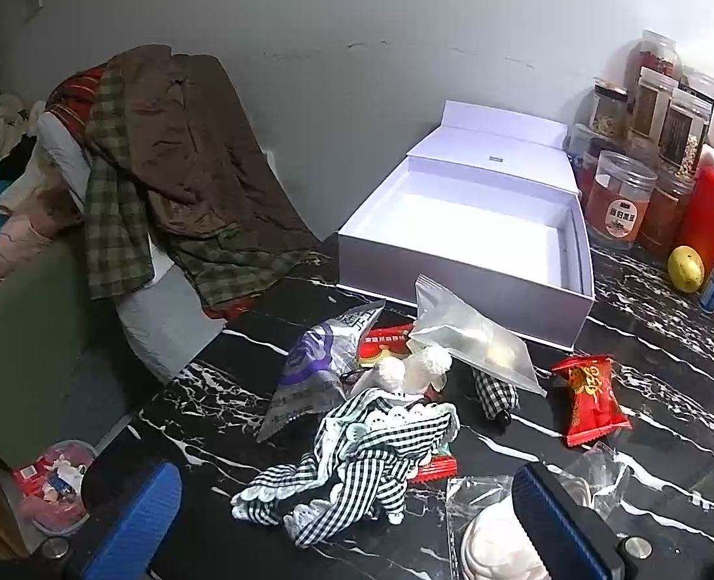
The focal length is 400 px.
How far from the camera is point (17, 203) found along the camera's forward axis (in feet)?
3.002

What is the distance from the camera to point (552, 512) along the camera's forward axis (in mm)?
77

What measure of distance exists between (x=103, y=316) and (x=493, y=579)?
100.7cm

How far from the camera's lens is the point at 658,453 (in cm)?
22.7

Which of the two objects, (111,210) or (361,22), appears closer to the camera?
(111,210)

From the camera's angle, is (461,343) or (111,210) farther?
(111,210)

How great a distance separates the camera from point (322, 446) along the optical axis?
186 mm

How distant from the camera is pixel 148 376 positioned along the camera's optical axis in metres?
1.041

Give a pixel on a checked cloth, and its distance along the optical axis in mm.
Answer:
(364, 465), 183 mm

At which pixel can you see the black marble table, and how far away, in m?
(639, 374), 0.290 m

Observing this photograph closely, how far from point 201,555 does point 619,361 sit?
361 mm

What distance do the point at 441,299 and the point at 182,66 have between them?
804 millimetres

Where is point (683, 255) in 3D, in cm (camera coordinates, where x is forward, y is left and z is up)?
(37.2, -39.9, 5.9)

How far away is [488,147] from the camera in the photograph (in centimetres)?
54.9

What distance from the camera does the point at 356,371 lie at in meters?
0.265

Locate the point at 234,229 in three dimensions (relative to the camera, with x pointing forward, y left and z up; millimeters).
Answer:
(847, 265, 136)

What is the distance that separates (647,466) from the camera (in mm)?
220

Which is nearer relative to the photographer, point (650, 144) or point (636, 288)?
point (636, 288)

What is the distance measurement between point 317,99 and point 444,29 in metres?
0.327

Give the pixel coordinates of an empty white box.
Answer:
(466, 230)
